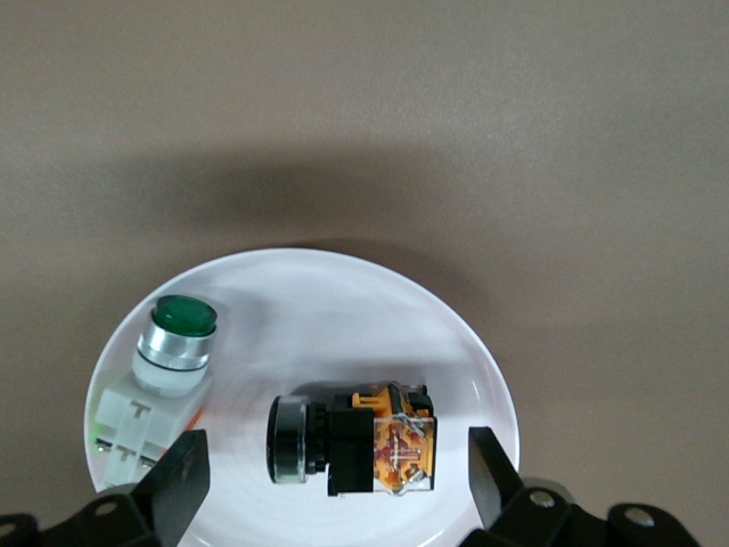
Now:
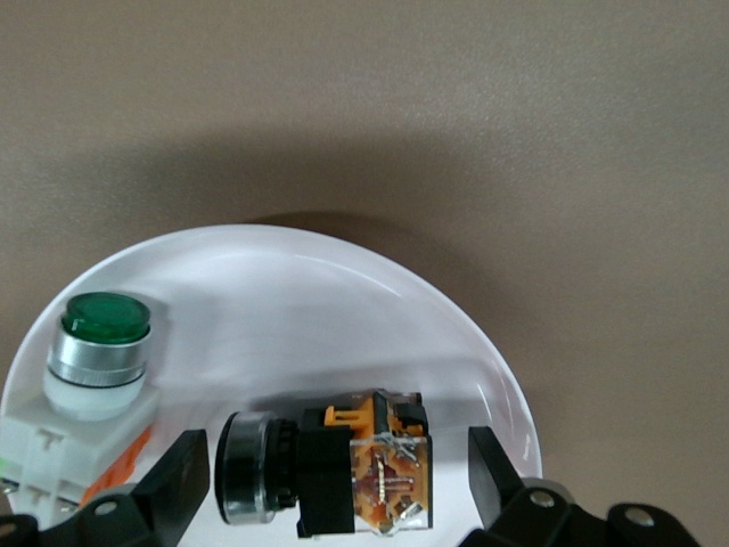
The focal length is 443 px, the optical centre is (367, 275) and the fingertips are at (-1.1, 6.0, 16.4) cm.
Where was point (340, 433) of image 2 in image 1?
[364, 414]
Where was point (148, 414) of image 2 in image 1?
[204, 395]
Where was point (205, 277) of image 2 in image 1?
[260, 287]
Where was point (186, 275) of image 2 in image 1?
[245, 285]
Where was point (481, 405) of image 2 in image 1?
[471, 387]
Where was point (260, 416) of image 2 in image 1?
[299, 399]
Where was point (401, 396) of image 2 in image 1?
[410, 387]
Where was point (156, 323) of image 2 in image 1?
[220, 322]
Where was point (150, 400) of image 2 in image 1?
[207, 384]
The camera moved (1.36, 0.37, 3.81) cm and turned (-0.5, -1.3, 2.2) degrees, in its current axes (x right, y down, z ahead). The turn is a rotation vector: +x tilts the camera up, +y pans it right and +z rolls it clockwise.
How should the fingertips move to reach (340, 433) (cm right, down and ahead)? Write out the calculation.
Match in image 1: (364, 414)
Lens distortion: small
With the camera's turn undone = (364, 414) rotated by (0.5, 1.3, -2.2) degrees = (379, 410)
Parallax in x = 379 - 340 = 39 px
Pixels from centre = 379 - 367 = 12 px
Depth = (focal length × move right - pixels from centre × move ahead) / parallax = (443 × 1.36 - 12 × 3.81) / 39 = (602.48 - 45.72) / 39 = 556.76 / 39 = 14.3 cm
Right of the camera = (x - centre x) × depth / focal length = (340 - 367) × 14.3 / 443 = -0.9 cm
Down from the camera = (y - centre y) × depth / focal length = (433 - 275) × 14.3 / 443 = 5.1 cm
Offset = (right, down, depth) - fingertips = (-0.9, 5.1, 14.3) - (-1.1, 6.0, 16.4) = (0.2, -0.9, -2.1) cm
If I closed now, would that point be between the fingertips? maybe
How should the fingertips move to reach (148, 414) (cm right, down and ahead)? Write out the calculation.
Match in image 1: (204, 395)
Lens distortion: small
With the camera's turn undone = (204, 395) rotated by (0.5, 1.3, -2.2) degrees = (220, 396)
Parallax in x = 220 - 148 = 72 px
Pixels from centre = 220 - 367 = -147 px
Depth = (focal length × move right - pixels from centre × move ahead) / parallax = (443 × 1.36 - (-147) × 3.81) / 72 = (602.48 - (-560.07)) / 72 = 1162.55 / 72 = 16.1 cm
Right of the camera = (x - centre x) × depth / focal length = (148 - 367) × 16.1 / 443 = -8.0 cm
Down from the camera = (y - centre y) × depth / focal length = (414 - 275) × 16.1 / 443 = 5.1 cm
Offset = (right, down, depth) - fingertips = (-8.0, 5.1, 16.1) - (-1.1, 6.0, 16.4) = (-6.9, -0.9, -0.3) cm
If I closed now, would that point be between the fingertips? no
